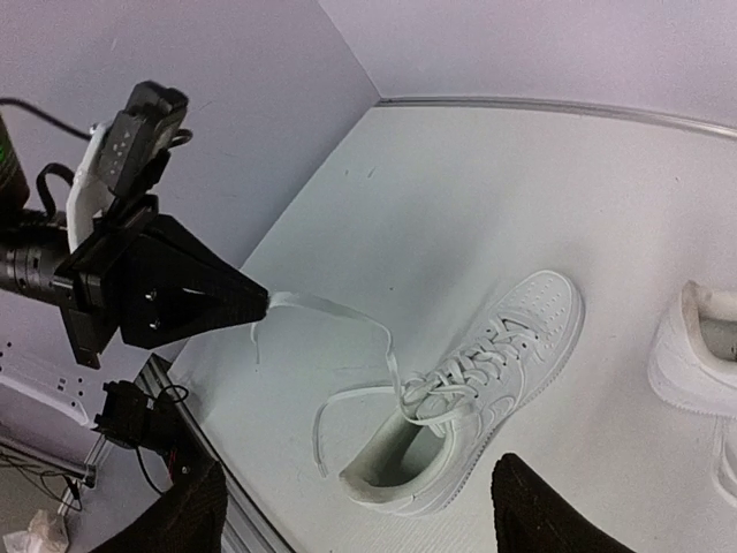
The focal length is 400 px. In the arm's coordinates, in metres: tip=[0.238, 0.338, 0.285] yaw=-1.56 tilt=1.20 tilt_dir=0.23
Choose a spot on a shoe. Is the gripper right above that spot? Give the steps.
Shoe: pixel (428, 469)
Where the gripper would land: (524, 513)
Gap right in the picture ≈ -0.058 m
Gap up in the picture ≈ 0.043 m
Picture right, in the arm's axes = (cos(yaw), sin(yaw)) = (cos(-1.56), sin(-1.56)) = (0.011, -1.000)
Picture up, in the arm's axes = (-sin(yaw), cos(yaw)) = (1.000, 0.011)
Move = gap right × picture right + gap up × picture up = -0.058 × (0.011, -1.000) + 0.043 × (1.000, 0.011) = (0.042, 0.058) m
New position = tip + move = (0.238, 0.338) + (0.042, 0.058) = (0.280, 0.396) m
Length of the move = √(0.042² + 0.058²) = 0.072 m
Lined up (within 0.02 m)? 0.072 ≥ 0.02, so no
